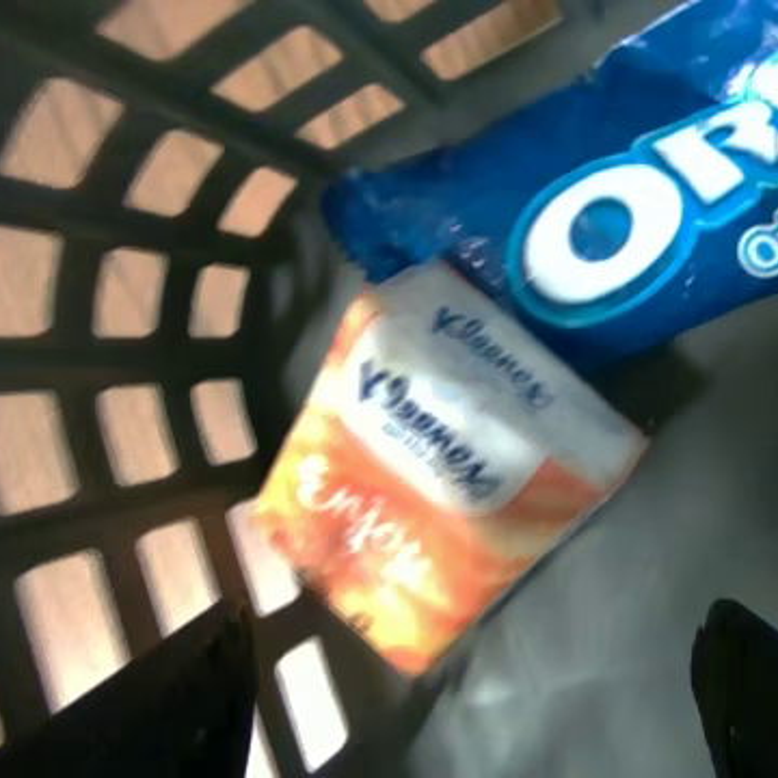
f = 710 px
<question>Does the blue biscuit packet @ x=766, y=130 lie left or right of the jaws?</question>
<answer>Right.</answer>
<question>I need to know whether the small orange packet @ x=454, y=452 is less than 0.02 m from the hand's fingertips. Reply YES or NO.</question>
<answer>NO.</answer>
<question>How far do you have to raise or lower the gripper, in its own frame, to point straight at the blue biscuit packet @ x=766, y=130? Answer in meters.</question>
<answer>0.059 m up.</answer>
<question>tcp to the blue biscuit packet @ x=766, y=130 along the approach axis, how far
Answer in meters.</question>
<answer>Roughly 0.061 m.</answer>
